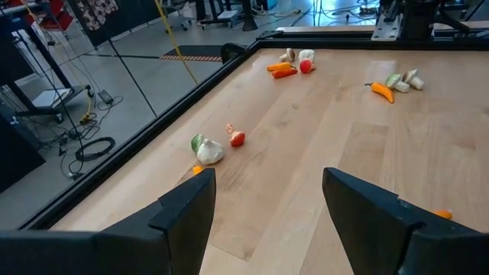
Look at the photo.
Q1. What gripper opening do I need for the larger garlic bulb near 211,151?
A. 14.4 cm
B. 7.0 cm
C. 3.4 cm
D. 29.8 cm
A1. C. 3.4 cm

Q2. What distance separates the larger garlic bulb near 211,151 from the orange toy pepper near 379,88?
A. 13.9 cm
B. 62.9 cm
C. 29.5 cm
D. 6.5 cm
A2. C. 29.5 cm

